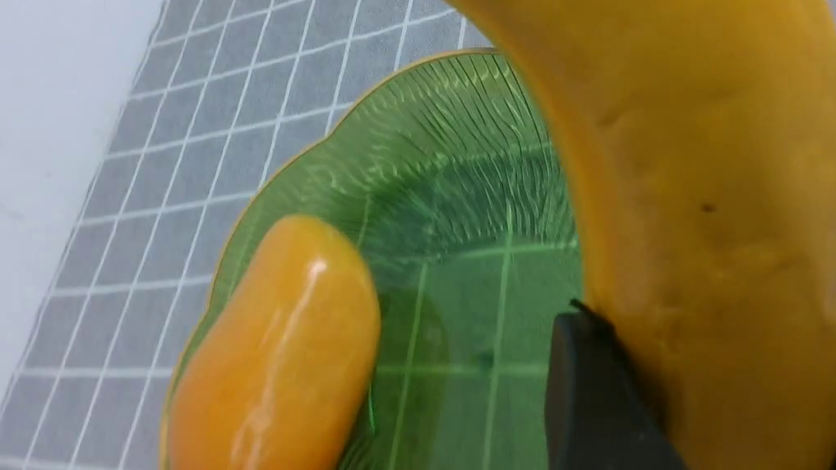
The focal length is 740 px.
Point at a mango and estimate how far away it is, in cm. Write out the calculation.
Location: (275, 346)
Edge pixels: (210, 329), (361, 400)
Apparent size = √((361 − 210)² + (400 − 329)²) = 167 px
Actual size ≈ 6.8 cm
Distance from the camera = focal length × actual size ÷ apparent size = 740 × 6.8 ÷ 167 = 30.1 cm
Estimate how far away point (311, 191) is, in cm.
34.9
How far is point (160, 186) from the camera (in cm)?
48.9
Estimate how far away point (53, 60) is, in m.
0.522
